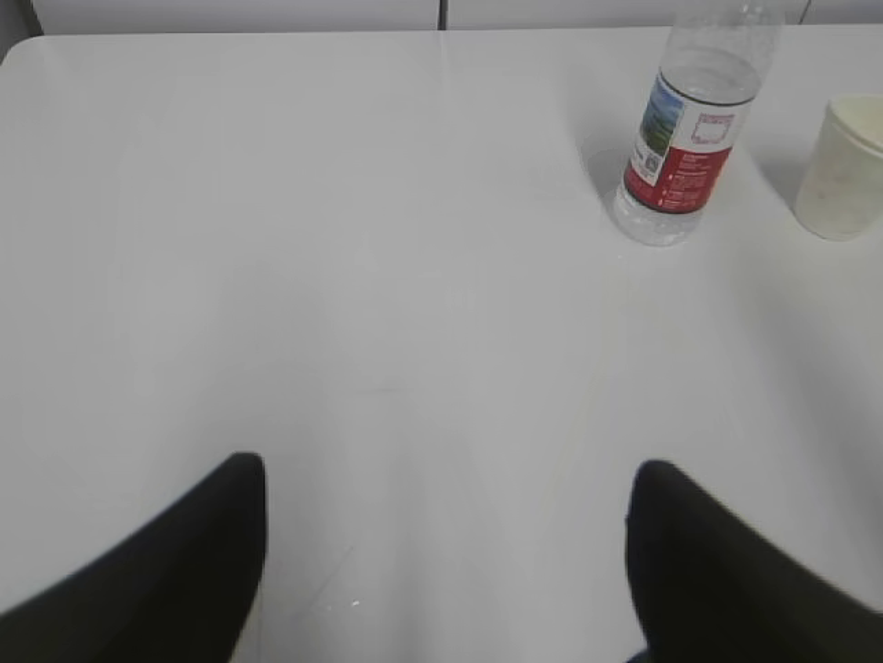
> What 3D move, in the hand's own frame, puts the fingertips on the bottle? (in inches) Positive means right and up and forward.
5.7, 0.6, 13.0
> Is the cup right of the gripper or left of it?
right
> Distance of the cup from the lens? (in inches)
17.9
